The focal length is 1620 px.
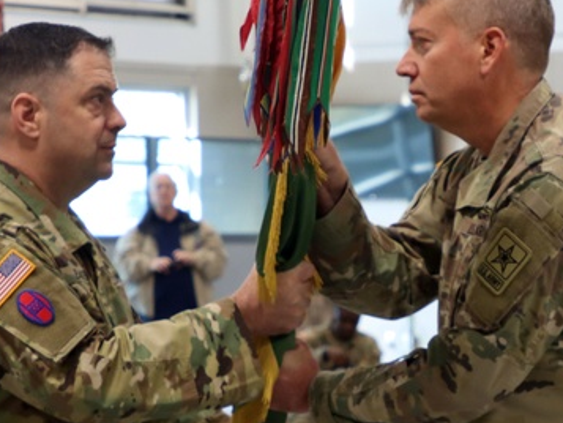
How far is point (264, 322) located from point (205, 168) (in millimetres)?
10162

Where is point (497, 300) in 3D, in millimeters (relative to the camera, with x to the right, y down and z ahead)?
(358, 148, 2679)

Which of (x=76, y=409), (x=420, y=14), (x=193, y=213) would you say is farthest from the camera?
(x=193, y=213)

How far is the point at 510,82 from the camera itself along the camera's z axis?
9.63ft

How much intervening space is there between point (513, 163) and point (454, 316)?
0.96 feet

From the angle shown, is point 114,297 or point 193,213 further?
point 193,213

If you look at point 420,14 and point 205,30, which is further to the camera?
point 205,30

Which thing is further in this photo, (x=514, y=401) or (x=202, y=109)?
(x=202, y=109)

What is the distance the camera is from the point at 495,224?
2723 mm

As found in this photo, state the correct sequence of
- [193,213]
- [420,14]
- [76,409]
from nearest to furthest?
[76,409] < [420,14] < [193,213]

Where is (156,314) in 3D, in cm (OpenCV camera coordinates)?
(-80, 66, 1043)

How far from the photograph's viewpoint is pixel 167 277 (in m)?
10.4

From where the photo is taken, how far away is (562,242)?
2.69 metres

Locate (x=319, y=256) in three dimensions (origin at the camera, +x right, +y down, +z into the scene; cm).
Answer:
(7, 8, 289)

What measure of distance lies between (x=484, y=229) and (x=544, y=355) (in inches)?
9.8

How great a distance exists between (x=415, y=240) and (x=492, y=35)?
17.5 inches

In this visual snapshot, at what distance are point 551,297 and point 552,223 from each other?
0.12 m

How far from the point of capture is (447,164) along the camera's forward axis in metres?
3.17

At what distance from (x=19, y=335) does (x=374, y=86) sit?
36.2ft

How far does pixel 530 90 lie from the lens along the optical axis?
9.67ft

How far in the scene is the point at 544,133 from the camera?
112 inches

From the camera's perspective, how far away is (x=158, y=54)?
13603mm

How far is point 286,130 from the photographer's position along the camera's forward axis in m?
2.55
